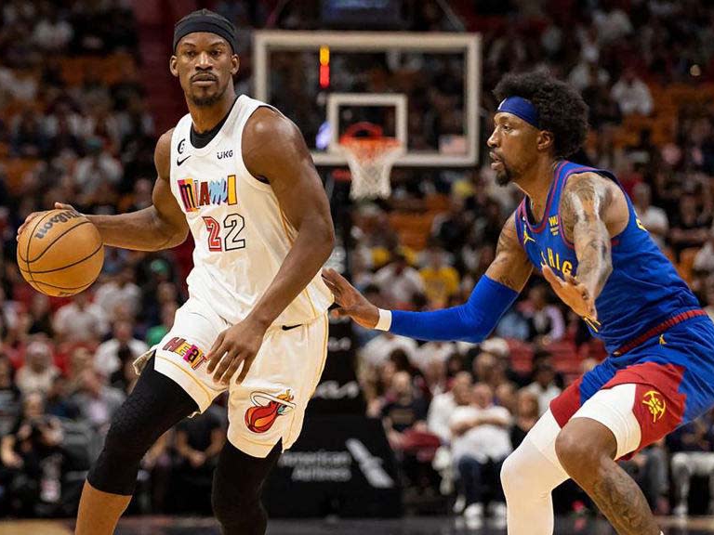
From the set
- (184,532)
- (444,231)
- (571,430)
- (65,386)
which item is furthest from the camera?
(444,231)

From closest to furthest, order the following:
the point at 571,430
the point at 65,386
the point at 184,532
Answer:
the point at 571,430, the point at 184,532, the point at 65,386

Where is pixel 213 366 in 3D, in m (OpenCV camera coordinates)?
(-0.50, 0.35, 4.60)

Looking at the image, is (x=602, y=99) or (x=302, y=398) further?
(x=602, y=99)

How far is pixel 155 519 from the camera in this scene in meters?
11.2

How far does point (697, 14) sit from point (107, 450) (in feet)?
59.6

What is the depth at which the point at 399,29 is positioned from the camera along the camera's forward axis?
11.8 meters

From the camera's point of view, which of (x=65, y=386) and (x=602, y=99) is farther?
(x=602, y=99)

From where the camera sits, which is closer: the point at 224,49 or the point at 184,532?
the point at 224,49

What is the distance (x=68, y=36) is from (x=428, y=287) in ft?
24.2

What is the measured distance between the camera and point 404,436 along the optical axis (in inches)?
487

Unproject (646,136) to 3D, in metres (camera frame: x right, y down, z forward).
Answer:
(3.97, -1.80, 18.01)

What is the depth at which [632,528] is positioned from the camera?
4.62 meters

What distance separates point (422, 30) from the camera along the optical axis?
1226 cm

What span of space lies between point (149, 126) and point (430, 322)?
12291mm

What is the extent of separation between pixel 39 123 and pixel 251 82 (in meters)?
3.59

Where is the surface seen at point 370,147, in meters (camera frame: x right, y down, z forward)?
(0.12, -1.07, 11.68)

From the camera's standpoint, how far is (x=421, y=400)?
1269 centimetres

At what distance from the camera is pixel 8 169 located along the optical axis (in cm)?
1652

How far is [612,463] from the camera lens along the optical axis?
4657 mm

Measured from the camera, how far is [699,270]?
49.5 ft

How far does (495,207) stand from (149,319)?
4.51m

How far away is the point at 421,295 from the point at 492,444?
2669 mm
